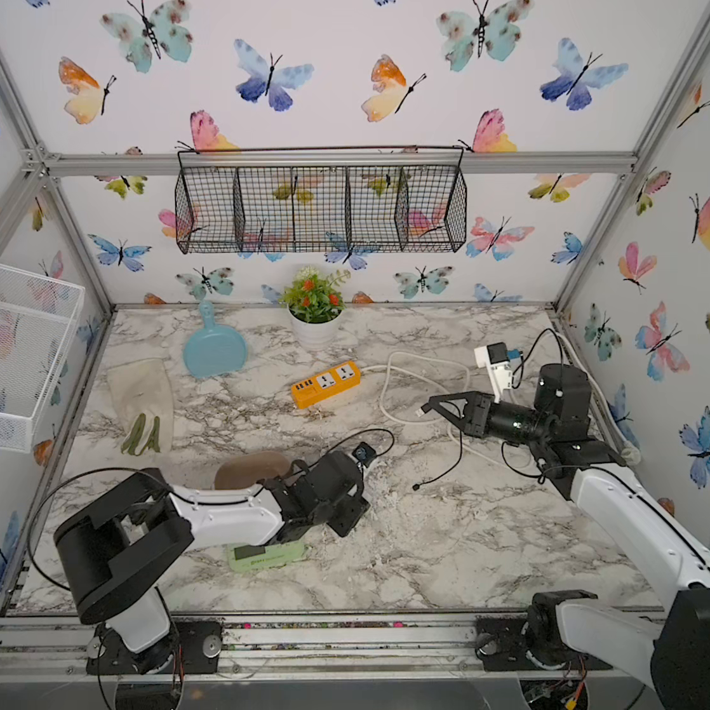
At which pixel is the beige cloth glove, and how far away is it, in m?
(138, 387), 1.064 m
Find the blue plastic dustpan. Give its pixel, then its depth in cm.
(211, 350), 113.1 cm
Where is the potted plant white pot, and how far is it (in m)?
(313, 336), 1.103 m
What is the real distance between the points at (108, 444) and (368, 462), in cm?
54.6
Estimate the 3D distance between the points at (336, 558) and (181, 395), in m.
0.477
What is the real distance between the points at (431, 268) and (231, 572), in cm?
81.8
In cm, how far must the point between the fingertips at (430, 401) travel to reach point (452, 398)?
4.0
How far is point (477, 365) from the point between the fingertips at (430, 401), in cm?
9.6
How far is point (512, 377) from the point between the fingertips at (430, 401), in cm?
13.1
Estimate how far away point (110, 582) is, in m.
0.447
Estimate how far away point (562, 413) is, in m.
0.632
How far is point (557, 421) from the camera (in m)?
0.637
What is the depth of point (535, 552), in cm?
85.0
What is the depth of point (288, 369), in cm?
111.4
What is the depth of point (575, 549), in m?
0.854
